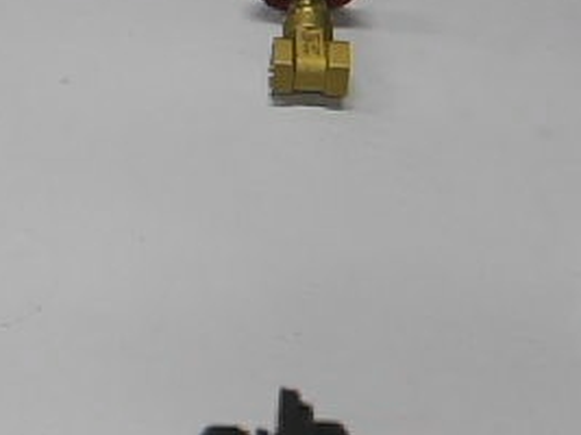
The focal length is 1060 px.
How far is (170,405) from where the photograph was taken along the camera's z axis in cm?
36.0

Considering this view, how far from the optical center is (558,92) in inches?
19.27

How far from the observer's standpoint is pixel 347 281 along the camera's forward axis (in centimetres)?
40.5

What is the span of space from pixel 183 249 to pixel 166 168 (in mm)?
43

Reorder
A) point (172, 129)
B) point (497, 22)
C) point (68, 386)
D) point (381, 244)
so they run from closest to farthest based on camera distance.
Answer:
point (68, 386) → point (381, 244) → point (172, 129) → point (497, 22)

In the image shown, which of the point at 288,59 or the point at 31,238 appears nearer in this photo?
the point at 31,238

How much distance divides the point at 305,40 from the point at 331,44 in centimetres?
1.1

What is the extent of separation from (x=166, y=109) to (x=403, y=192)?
108mm

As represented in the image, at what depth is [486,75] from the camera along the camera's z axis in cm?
49.3

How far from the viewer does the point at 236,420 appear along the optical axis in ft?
1.183

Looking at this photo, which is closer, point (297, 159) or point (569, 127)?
point (297, 159)

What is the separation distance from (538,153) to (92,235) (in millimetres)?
194

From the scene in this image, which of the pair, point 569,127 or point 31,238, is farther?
point 569,127

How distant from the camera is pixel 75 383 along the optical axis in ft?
1.189

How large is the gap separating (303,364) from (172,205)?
8.8 cm

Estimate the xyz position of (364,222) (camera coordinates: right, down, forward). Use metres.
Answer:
(0.029, 0.002, 0.425)

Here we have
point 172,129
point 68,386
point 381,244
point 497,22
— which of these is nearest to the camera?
point 68,386

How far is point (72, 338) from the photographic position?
375 millimetres

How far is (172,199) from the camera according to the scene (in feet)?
1.391

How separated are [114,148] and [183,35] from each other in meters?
0.080

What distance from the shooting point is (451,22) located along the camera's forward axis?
1.695 feet

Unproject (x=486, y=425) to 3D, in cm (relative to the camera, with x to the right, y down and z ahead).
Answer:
(6.7, 7.2, 36.7)

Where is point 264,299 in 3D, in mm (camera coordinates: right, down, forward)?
(-10, 30, 395)
